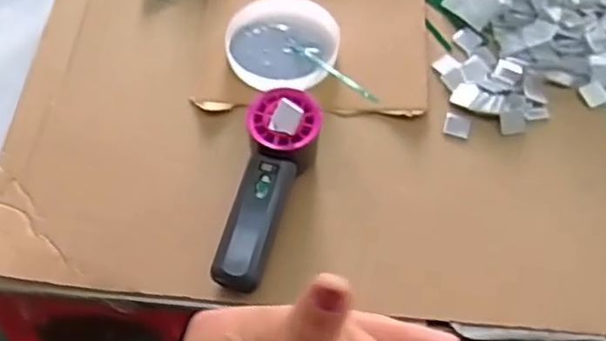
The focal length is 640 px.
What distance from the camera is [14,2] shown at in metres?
0.641

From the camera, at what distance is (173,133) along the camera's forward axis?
1.794 feet

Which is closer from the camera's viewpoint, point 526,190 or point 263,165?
point 263,165

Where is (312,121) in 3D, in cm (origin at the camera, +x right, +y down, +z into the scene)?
(0.6, -3.8, 49.7)

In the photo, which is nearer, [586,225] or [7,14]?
[586,225]

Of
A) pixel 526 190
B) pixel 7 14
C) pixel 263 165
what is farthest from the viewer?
pixel 7 14

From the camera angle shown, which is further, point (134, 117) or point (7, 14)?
point (7, 14)

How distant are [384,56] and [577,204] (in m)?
0.204

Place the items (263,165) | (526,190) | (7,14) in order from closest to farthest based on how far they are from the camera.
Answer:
(263,165) → (526,190) → (7,14)

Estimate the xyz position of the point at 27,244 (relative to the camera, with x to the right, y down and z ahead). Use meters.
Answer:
(-0.211, 0.056, 0.476)

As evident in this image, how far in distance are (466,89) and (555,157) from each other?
92 millimetres

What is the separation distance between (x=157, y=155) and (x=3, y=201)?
128mm

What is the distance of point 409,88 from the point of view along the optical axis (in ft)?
1.879

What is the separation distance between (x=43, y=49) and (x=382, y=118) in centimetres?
31.8

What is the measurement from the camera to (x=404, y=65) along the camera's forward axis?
1.918ft

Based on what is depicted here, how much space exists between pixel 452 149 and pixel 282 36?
0.604ft

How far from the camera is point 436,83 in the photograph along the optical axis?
0.577 meters

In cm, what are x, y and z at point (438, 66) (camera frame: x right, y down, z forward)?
(12.0, -9.3, 58.7)

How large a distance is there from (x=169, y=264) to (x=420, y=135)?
23.6 cm

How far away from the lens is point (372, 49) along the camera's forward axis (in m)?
0.594

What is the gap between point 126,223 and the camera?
49.5cm

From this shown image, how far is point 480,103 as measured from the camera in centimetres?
56.0

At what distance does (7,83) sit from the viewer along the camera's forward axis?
0.592 metres
